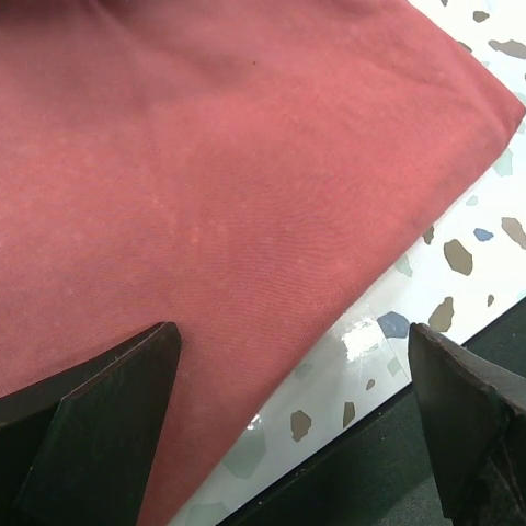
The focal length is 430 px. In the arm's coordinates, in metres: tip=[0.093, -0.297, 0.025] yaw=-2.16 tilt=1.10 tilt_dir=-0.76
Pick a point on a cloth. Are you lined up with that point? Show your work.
Cloth: pixel (214, 167)
Going straight down, the gripper lands at: (284, 338)
Offset right in the picture ≈ -0.028 m
Offset up in the picture ≈ 0.064 m
Picture right, in the arm's axes = (cos(yaw), sin(yaw)) = (cos(-2.16), sin(-2.16)) = (-0.556, -0.831)
Picture up, in the arm's axes = (-sin(yaw), cos(yaw)) = (0.831, -0.556)
Move = offset right × picture right + offset up × picture up = -0.028 × (-0.556, -0.831) + 0.064 × (0.831, -0.556) = (0.069, -0.012) m
New position = tip + move = (0.093, -0.297) + (0.069, -0.012) = (0.162, -0.309) m
Length of the move = √(0.069² + (-0.012)²) = 0.070 m
Lined up (within 0.02 m)? 0.070 ≥ 0.02, so no
